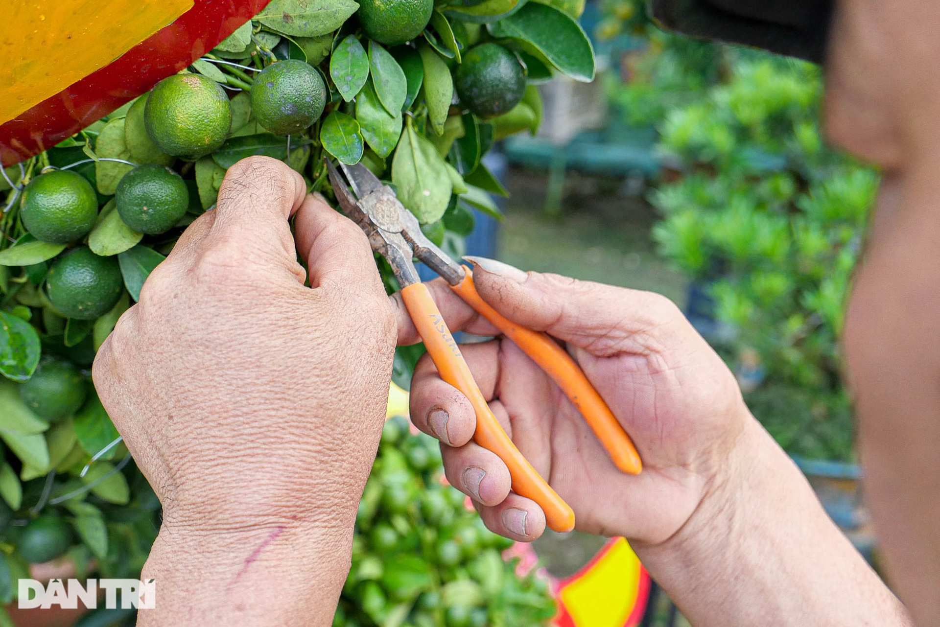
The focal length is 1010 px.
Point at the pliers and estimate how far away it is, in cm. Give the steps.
Pixel: (445, 351)
Endpoints: (329, 162), (625, 472)
Apparent span = sqrt((625 - 329)^2 + (472 - 162)^2) = 429 px
Actual span ≈ 17.4 cm
Distance from the camera = focal length * actual span / apparent span = 1010 * 17.4 / 429 = 41.0 cm
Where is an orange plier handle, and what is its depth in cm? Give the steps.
Pixel: (481, 407)
Endpoints: (405, 287), (563, 531)
Apparent span = sqrt((563 - 405)^2 + (531 - 287)^2) = 291 px
Actual span ≈ 11.8 cm
Distance from the camera = focal length * actual span / apparent span = 1010 * 11.8 / 291 = 41.0 cm
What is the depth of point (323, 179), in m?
0.397
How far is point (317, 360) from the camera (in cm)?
33.8
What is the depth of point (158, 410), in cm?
33.6
